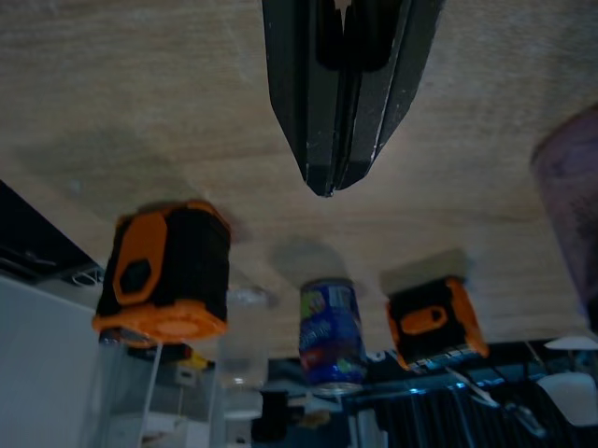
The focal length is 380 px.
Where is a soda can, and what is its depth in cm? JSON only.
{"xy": [331, 343], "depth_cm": 35.0}
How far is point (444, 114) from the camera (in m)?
0.21
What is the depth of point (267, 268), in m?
0.36
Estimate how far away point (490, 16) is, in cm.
16.2
